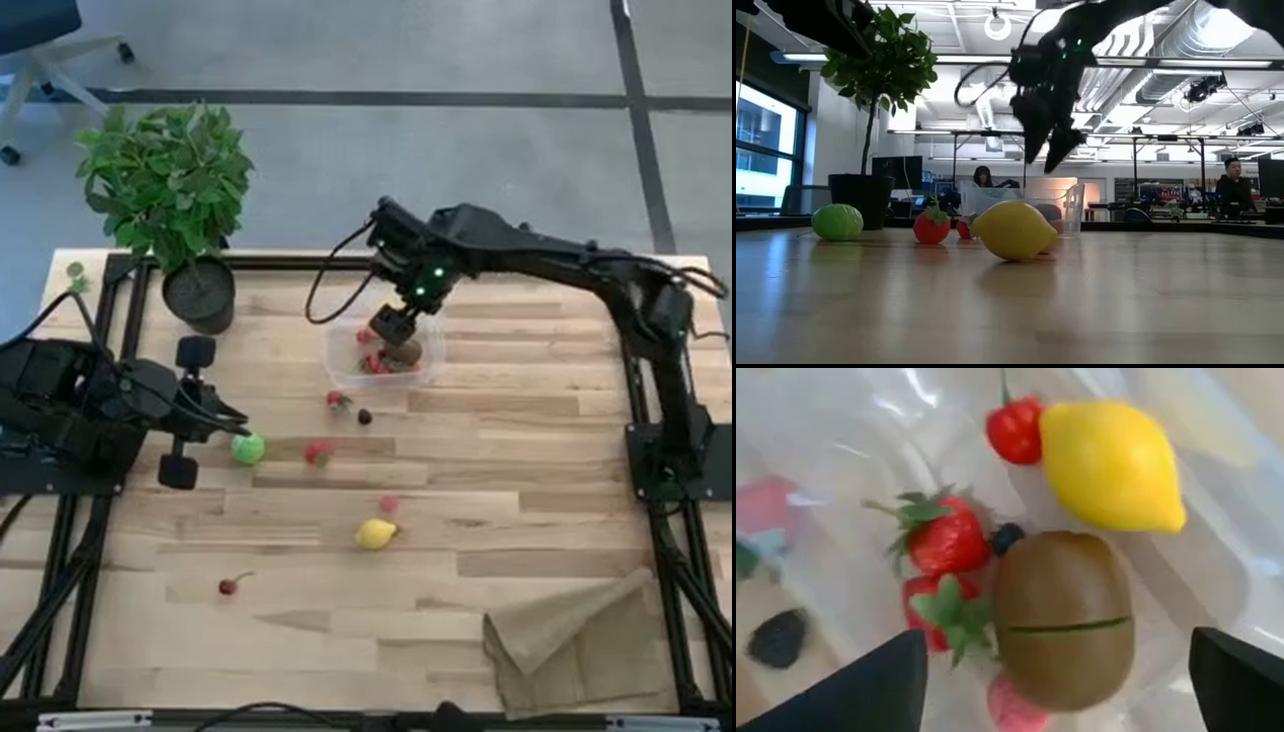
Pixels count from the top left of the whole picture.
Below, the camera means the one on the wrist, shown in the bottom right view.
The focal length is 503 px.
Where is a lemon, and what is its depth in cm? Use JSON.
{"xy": [1113, 467], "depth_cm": 16.9}
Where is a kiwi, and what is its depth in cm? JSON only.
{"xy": [1063, 640], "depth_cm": 16.5}
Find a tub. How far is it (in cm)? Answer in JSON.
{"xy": [1255, 578], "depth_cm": 20.5}
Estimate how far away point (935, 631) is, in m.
0.194
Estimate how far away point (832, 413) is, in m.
0.221
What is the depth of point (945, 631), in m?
0.192
